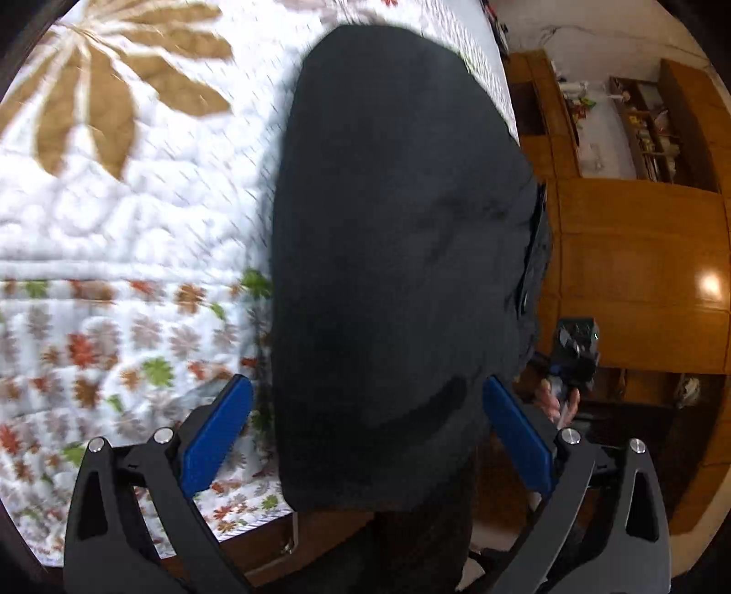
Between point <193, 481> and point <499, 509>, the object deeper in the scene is point <499, 509>.
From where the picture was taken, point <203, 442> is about 0.067 metres away.
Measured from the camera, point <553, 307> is 1.462 metres away.
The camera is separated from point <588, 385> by 0.341 metres.
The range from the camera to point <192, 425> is 0.069 metres.
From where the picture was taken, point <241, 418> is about 0.094 metres away.
